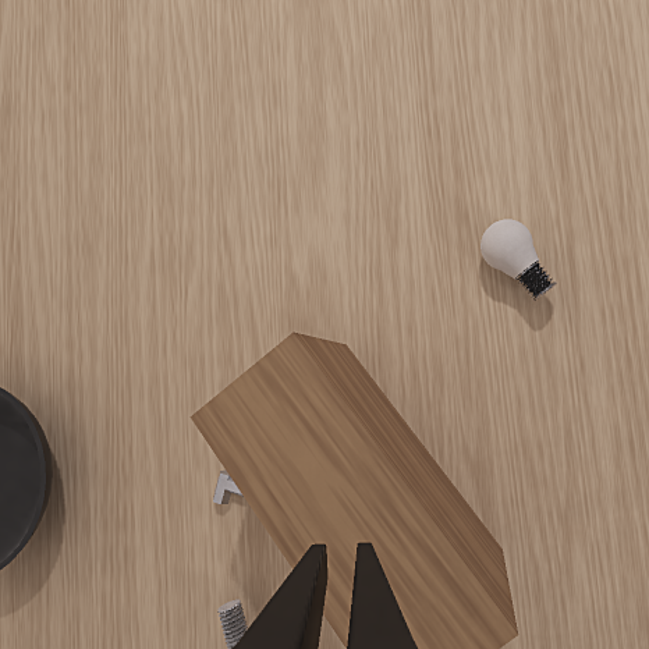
The along-axis distance from the fingertips to the bulb works out to 5.1 inches.
To land the fingertips on the surface at (75, 600), translate the gripper 6.4 inches left, 4.7 inches down and 6.2 inches forward.
Relative to my fingers, the bulb is on my right.
